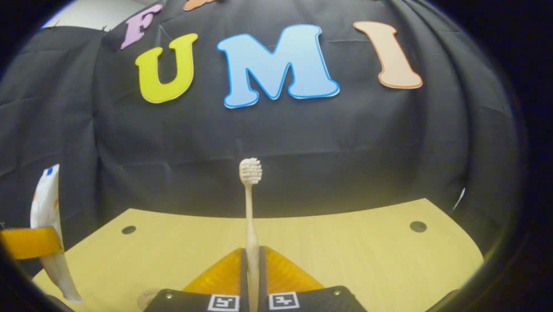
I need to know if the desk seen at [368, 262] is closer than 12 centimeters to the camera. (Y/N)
N
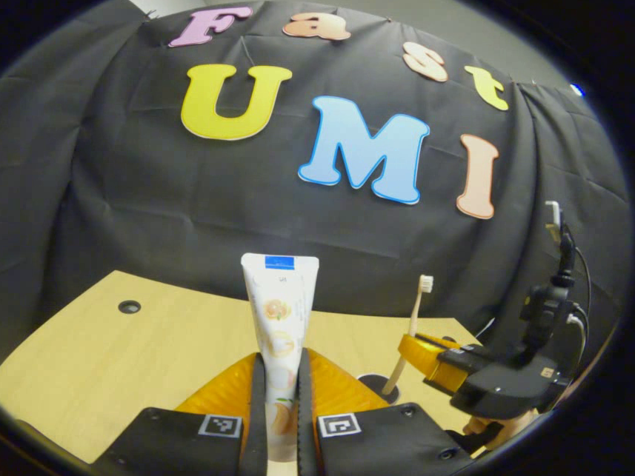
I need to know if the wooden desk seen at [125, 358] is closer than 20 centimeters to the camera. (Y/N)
N
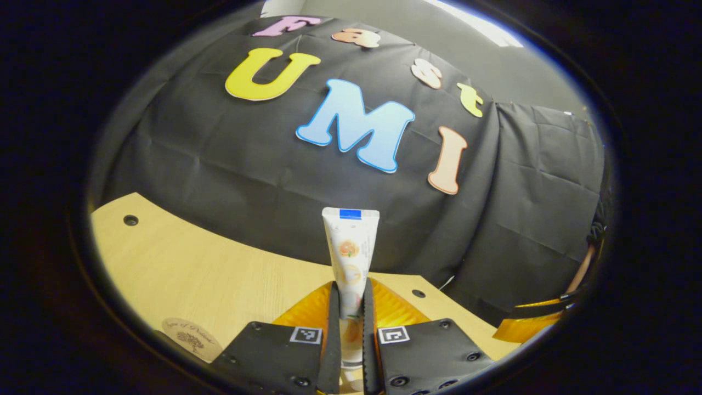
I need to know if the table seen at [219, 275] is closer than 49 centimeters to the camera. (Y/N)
Y
